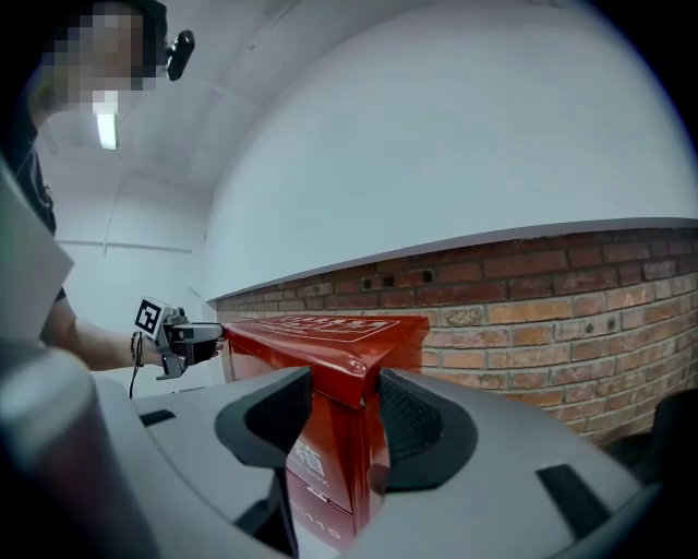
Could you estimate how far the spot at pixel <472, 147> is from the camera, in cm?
It's roughly 25.8 cm from the lens.

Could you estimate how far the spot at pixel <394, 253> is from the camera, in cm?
It's roughly 39.4 cm from the lens.

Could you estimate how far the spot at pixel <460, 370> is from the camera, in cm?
It's roughly 37.1 cm from the lens.

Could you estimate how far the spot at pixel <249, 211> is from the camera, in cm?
It's roughly 95.2 cm from the lens.

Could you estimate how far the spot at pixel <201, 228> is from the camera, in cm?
It's roughly 195.3 cm from the lens.

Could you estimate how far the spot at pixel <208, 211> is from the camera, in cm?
It's roughly 203.8 cm from the lens.

